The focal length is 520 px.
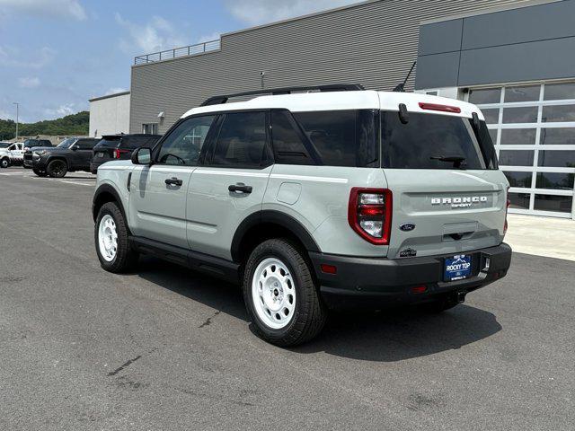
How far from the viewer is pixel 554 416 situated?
3094mm

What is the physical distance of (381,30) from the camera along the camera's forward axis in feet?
62.7

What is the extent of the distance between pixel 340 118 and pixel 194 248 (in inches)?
76.3

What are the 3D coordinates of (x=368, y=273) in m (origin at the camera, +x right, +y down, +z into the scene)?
(0.55, 0.39, 3.51)

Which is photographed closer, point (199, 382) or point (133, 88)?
point (199, 382)

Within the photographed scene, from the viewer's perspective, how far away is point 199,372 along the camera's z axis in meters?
3.52

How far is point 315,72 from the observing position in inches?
860

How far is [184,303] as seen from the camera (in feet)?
16.7

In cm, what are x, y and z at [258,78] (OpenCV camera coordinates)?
(-140, -657, 2509)

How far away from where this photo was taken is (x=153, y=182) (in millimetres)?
5395

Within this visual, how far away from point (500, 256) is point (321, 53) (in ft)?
61.5

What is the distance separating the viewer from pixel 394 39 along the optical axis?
18.6m

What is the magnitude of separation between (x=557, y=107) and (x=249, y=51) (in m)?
15.5

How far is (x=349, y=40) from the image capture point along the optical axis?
20.4m

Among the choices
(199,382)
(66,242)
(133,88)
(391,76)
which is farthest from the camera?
(133,88)

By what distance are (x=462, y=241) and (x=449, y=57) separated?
45.5 feet

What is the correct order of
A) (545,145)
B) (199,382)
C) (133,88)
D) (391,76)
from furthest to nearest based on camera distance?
(133,88) → (391,76) → (545,145) → (199,382)

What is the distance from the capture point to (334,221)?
3598mm

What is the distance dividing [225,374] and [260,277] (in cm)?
95

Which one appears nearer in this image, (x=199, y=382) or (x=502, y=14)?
(x=199, y=382)

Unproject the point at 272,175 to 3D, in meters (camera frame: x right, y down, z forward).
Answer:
(-0.12, -0.31, 4.09)

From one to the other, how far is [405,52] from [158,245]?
15.3 metres
